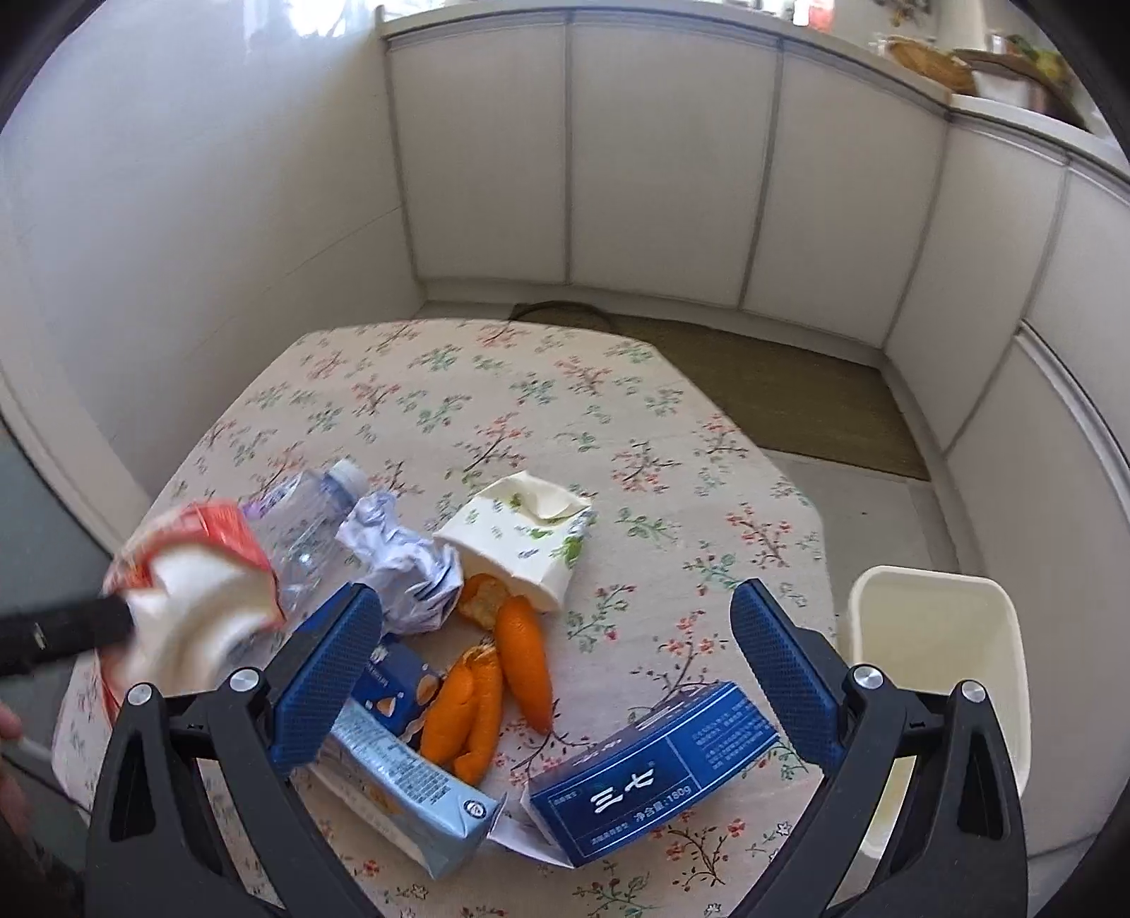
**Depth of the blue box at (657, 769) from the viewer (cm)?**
14.9 centimeters

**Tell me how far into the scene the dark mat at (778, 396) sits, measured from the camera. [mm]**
816 millimeters

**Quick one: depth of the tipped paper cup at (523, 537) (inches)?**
10.4 inches

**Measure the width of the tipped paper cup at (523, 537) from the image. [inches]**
3.1 inches

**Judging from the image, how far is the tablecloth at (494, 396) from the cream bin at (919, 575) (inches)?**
15.8 inches

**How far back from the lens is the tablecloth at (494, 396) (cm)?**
38.4 centimeters

